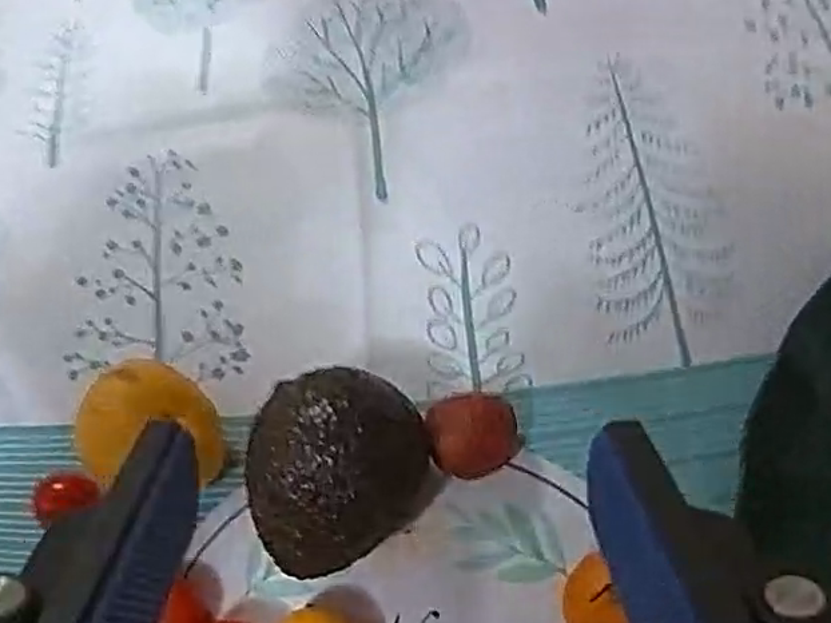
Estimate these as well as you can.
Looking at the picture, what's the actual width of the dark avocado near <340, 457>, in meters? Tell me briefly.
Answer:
Something like 0.061 meters.
